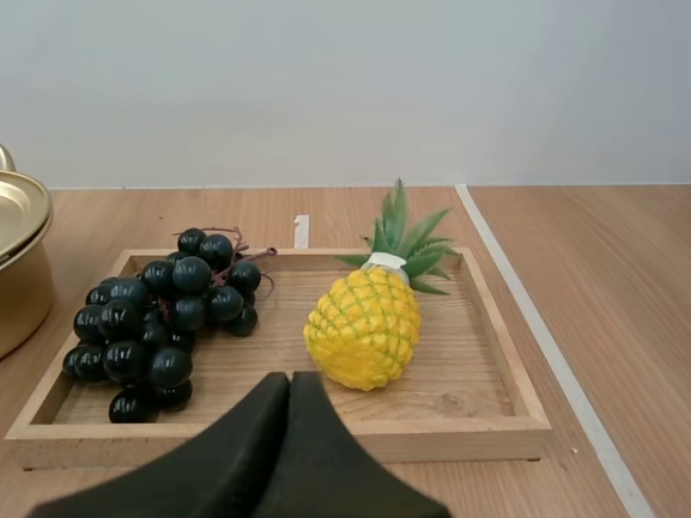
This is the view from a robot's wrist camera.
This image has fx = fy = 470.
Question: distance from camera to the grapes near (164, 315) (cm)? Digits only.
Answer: 26.5

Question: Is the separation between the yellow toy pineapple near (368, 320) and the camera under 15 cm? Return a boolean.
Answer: false

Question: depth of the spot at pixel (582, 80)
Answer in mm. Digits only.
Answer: 435

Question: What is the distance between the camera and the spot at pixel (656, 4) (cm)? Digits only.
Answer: 40.0

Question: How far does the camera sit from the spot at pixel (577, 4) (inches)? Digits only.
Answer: 15.6

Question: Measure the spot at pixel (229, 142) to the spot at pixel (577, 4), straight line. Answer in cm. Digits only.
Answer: 33.5

